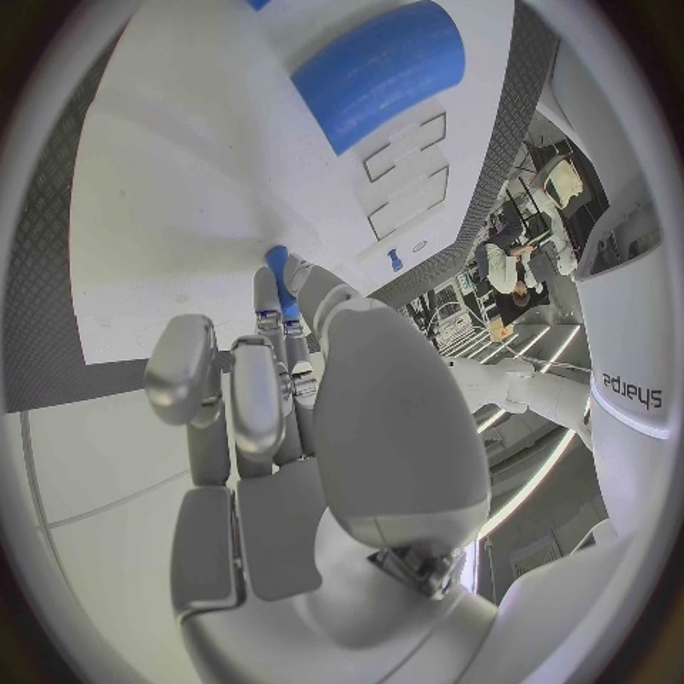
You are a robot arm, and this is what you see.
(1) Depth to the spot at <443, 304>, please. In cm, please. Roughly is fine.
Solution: ~224 cm
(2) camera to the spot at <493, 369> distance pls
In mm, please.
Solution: ~357 mm
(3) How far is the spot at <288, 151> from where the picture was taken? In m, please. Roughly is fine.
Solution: ~0.08 m
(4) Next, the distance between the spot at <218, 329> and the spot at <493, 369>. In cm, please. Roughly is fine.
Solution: ~53 cm
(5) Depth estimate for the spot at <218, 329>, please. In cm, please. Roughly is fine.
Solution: ~21 cm
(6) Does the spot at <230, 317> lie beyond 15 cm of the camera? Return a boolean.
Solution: true
